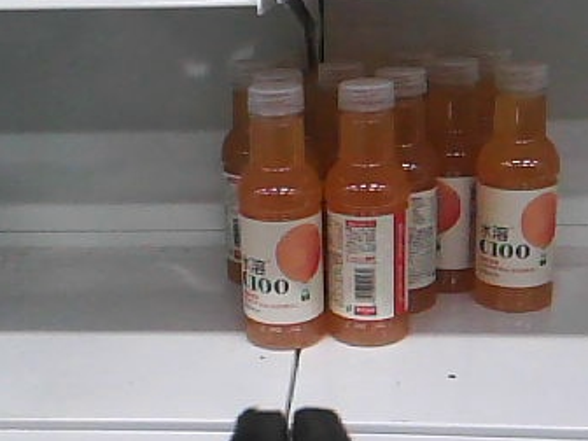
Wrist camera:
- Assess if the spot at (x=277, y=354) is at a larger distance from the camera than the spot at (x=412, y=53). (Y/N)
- N
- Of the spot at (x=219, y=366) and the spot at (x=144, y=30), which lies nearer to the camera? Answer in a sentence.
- Measured from the camera, the closer of the spot at (x=219, y=366) and the spot at (x=144, y=30) is the spot at (x=219, y=366).
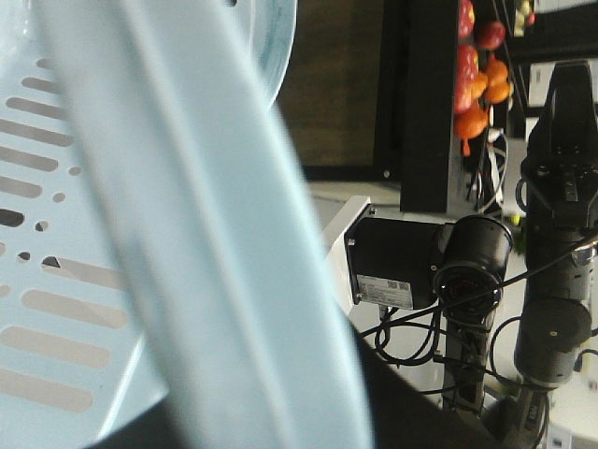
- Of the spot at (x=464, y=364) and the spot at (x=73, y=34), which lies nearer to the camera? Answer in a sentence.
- Measured from the camera, the closer of the spot at (x=464, y=364) and the spot at (x=73, y=34) is the spot at (x=73, y=34).
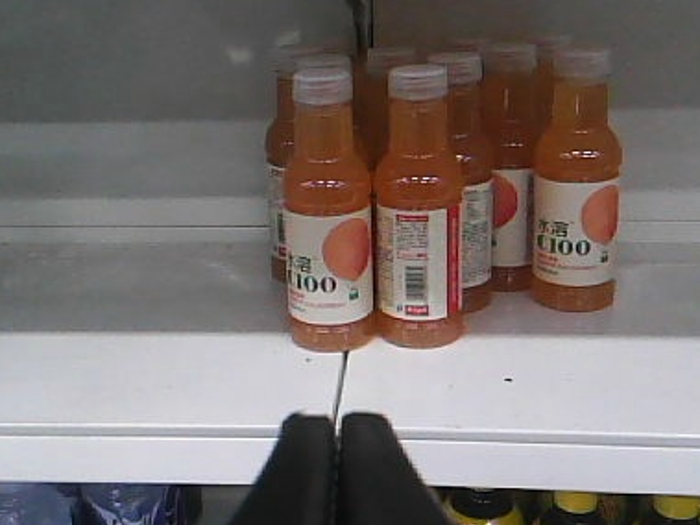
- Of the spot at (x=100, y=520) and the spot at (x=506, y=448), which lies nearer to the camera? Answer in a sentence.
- Measured from the camera, the closer of the spot at (x=100, y=520) and the spot at (x=506, y=448) is the spot at (x=506, y=448).
